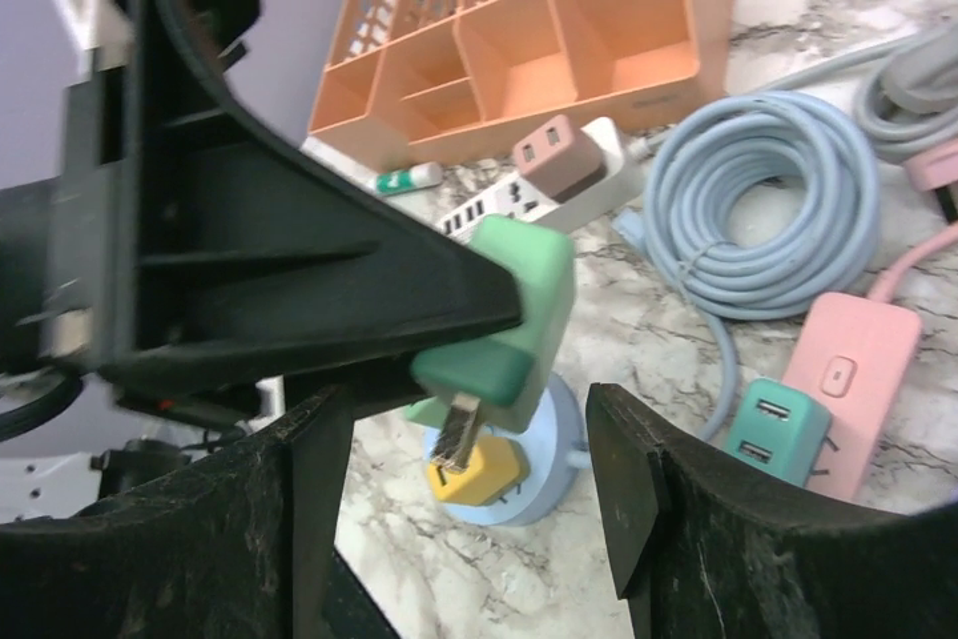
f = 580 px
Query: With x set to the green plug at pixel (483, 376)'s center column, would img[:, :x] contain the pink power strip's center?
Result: No
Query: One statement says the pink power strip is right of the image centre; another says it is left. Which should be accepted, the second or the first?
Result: The first
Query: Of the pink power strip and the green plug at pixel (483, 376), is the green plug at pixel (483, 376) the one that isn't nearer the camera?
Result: No
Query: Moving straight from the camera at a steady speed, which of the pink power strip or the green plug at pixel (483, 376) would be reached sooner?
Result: The green plug
